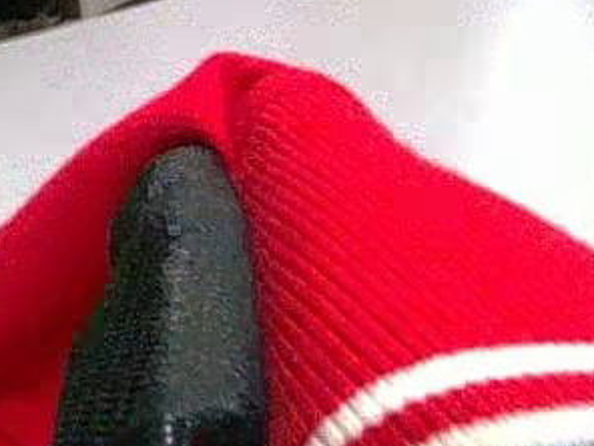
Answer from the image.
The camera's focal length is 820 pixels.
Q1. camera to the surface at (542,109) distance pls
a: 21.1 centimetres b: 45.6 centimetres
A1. b

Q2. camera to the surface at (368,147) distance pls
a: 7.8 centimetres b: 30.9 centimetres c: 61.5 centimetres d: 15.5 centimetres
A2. a

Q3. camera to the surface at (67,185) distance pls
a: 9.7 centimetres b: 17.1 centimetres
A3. a

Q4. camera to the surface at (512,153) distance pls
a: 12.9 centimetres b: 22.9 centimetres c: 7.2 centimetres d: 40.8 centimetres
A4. d

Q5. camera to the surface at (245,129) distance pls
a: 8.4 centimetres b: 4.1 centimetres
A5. a

